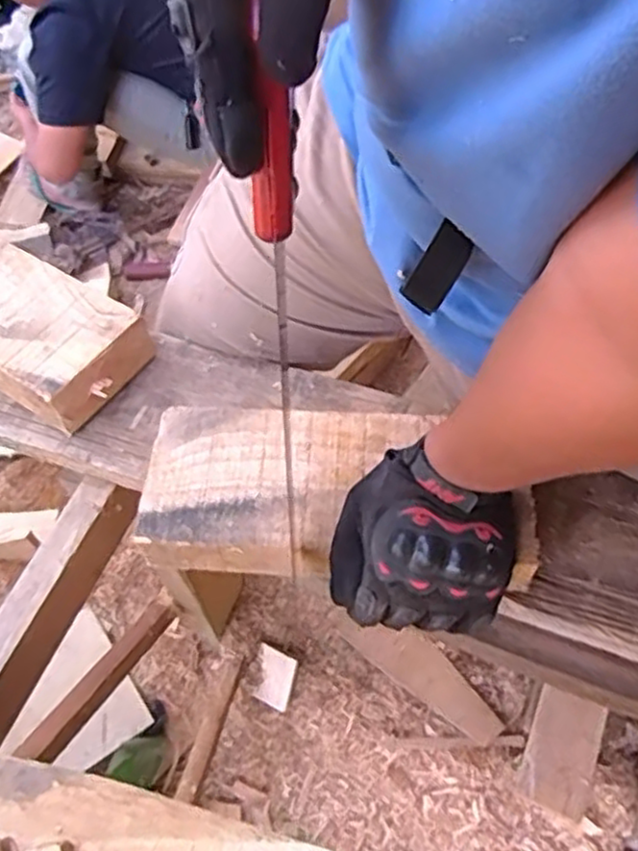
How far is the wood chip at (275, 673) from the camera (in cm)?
117.7
